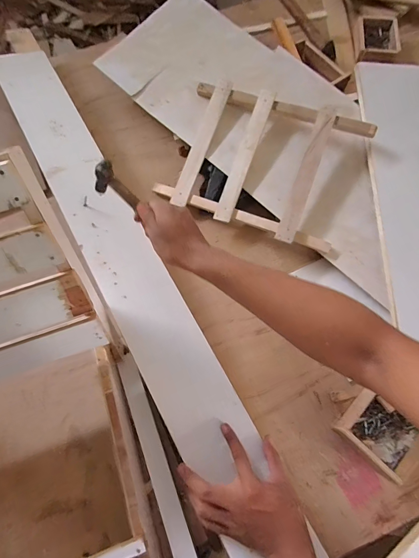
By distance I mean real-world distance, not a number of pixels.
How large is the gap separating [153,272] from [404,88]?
0.627 metres

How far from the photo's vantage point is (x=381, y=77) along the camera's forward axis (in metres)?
0.630

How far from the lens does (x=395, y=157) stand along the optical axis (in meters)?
0.624

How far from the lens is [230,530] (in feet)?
1.336

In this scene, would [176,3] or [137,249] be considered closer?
[137,249]

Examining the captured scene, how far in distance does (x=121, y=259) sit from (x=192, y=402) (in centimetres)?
26.8

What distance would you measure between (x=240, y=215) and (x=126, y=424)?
42.0cm

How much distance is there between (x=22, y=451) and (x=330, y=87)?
0.927 meters

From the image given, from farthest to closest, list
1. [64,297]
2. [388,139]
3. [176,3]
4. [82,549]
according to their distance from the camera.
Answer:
[176,3], [388,139], [82,549], [64,297]

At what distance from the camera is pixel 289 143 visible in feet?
2.101

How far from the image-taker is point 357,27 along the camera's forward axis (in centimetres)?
82.0

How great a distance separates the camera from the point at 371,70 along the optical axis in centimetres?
64.2

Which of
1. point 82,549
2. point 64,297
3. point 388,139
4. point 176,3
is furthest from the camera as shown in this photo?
point 176,3

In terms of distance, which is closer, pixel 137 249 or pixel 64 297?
pixel 64 297

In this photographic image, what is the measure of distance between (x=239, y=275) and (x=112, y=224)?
29.1 cm

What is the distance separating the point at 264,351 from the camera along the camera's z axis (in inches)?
22.59

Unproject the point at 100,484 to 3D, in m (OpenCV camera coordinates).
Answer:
(-0.175, 0.328, 0.497)

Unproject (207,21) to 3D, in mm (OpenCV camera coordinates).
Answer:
(-4, -591, 715)

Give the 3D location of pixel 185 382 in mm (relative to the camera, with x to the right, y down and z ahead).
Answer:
(-38, 166, 498)

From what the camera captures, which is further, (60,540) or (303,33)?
(303,33)

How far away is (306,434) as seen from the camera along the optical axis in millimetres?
521

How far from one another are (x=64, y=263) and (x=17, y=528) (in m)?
0.425

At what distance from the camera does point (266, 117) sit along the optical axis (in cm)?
63.8
